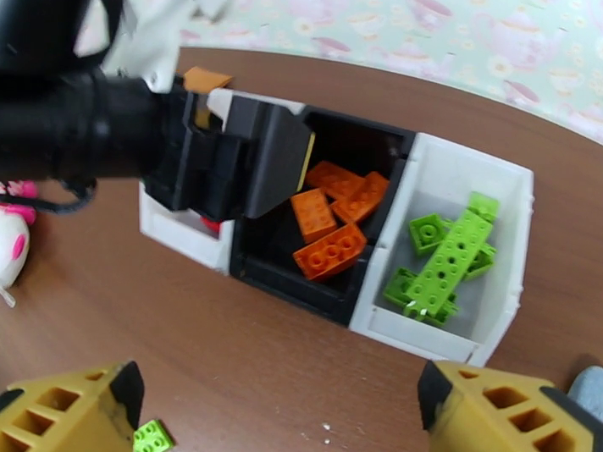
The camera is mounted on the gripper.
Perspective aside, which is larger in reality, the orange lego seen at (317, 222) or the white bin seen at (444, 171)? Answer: The white bin
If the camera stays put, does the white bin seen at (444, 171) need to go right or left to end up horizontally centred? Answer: Left
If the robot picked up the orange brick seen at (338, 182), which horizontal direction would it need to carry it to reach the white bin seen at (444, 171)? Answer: Right
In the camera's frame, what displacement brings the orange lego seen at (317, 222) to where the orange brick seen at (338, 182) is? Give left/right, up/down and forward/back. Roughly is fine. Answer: 2 cm right, 4 cm up, 2 cm forward
